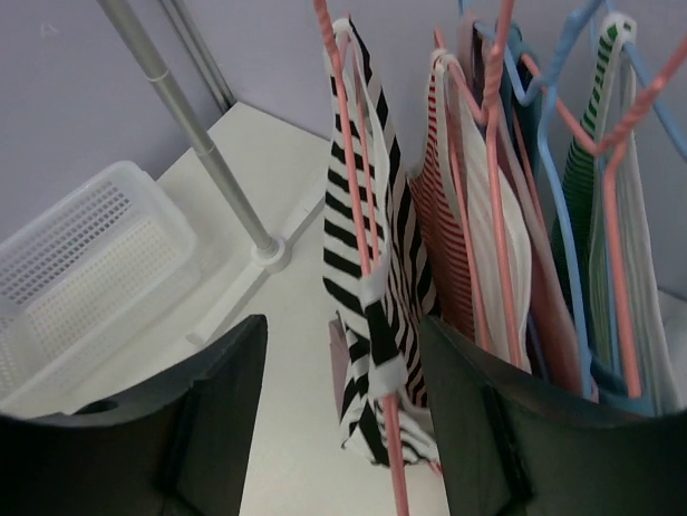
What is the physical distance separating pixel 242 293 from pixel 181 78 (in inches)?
17.76

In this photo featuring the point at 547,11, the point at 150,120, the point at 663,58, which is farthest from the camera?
the point at 150,120

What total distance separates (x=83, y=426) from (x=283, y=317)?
598 mm

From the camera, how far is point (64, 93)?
67.6 cm

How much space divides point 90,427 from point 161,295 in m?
0.631

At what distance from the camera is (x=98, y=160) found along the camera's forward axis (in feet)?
2.532

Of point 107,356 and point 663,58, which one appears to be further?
point 107,356

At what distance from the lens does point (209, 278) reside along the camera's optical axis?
69.6cm

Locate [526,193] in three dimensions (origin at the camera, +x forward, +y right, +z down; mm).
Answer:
(243, 102, -36)

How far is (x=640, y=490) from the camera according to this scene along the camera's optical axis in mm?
42

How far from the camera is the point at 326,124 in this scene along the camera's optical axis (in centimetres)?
75.7

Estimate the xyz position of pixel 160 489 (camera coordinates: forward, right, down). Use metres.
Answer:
(0.064, -0.027, 0.035)

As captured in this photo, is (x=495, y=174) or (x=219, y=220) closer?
(x=495, y=174)

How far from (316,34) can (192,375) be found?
59.2 centimetres

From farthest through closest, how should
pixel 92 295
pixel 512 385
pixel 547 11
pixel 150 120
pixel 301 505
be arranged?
1. pixel 150 120
2. pixel 92 295
3. pixel 301 505
4. pixel 547 11
5. pixel 512 385

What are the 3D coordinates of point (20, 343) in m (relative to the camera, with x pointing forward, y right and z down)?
(0.675, -0.504, 0.133)

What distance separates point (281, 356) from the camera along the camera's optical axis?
60.9 cm

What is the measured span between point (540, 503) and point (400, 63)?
0.543m

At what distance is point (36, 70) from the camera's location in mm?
635

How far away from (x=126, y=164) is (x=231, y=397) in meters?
0.718

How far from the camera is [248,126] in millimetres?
853

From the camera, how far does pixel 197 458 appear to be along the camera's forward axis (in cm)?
8.0

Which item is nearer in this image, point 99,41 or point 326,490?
point 326,490
